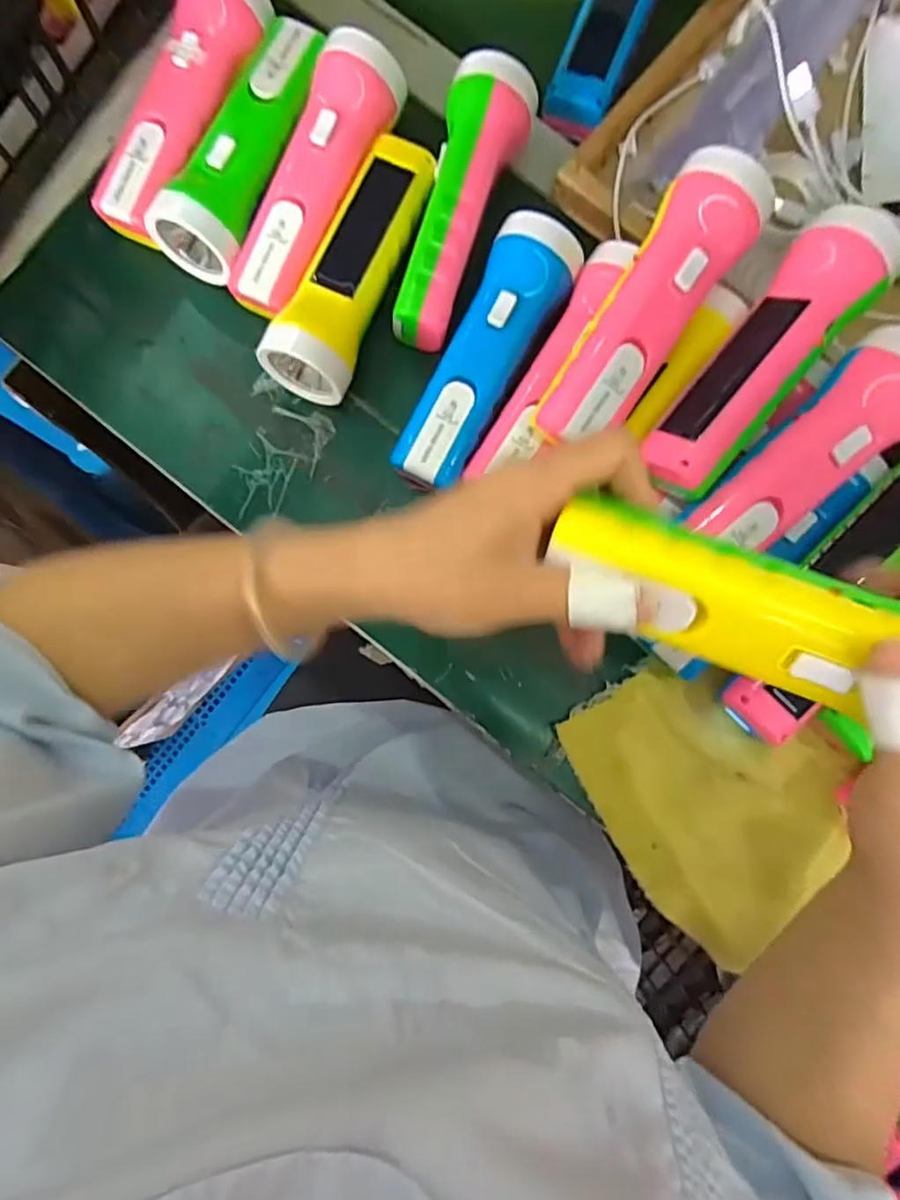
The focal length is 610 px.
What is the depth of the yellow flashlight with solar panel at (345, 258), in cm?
37.3
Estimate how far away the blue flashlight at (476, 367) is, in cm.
36.9
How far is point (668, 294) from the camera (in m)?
0.304
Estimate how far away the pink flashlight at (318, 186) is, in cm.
37.2
